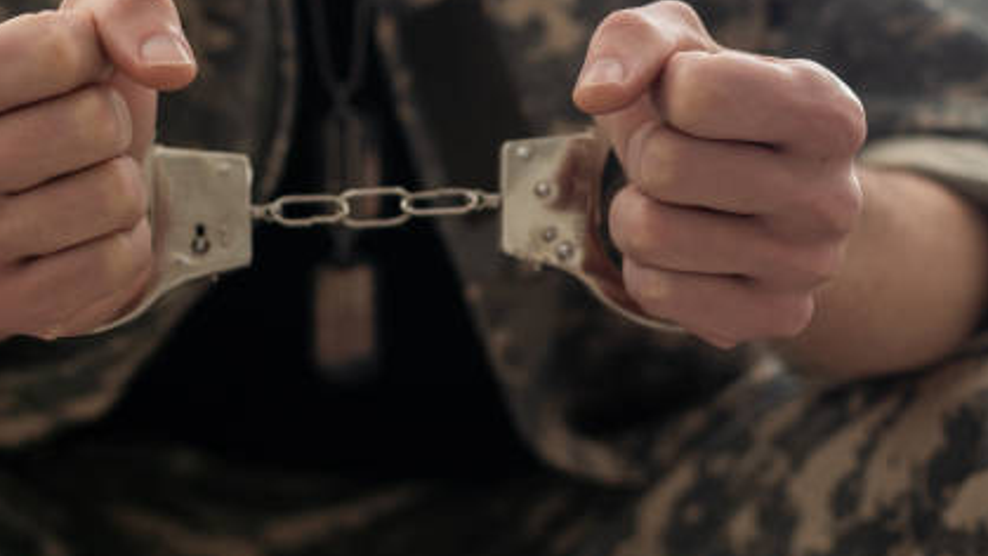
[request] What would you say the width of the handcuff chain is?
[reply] 11 mm.
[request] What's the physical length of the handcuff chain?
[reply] 69 mm.
